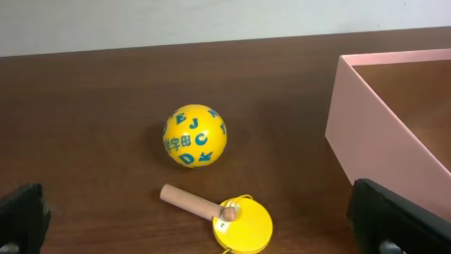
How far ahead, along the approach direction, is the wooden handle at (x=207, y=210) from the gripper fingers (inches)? In the gripper's forward direction, the gap from the tips to the wooden handle at (x=207, y=210) measures 5.0 inches.
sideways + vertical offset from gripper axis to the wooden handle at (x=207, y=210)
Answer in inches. Aligning the claw with the wooden handle at (x=207, y=210) in the end effector's frame takes 0.2 inches right and 5.7 inches down.
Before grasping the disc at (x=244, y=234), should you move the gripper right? Yes.
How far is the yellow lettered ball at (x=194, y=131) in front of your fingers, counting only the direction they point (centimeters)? The yellow lettered ball at (x=194, y=131) lies ahead of the gripper tips, along the gripper axis, by 19.6 centimeters.
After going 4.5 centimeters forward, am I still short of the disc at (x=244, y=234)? Yes.
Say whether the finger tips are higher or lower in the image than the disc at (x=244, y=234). The finger tips are higher in the image.
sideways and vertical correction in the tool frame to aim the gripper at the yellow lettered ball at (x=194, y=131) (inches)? The in-plane displacement from the gripper axis to the yellow lettered ball at (x=194, y=131) amounts to 0.3 inches left and 4.4 inches down.
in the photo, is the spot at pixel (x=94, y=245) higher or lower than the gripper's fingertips The spot at pixel (x=94, y=245) is lower in the photo.
